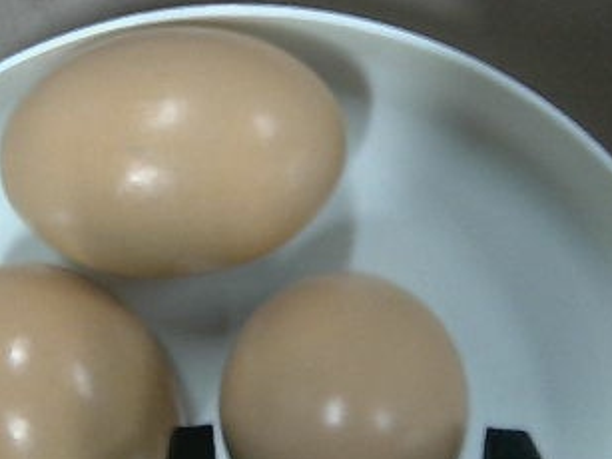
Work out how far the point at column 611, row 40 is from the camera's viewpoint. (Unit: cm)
Somewhere near 17.5 cm.
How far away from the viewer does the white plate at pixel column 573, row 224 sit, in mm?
It's 175 mm away.
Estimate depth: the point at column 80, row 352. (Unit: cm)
Somewhere near 15.5 cm.
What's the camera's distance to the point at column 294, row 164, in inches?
About 5.9 in.
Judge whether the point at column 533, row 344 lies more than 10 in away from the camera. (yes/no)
No.
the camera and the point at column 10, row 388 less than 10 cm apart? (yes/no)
No.
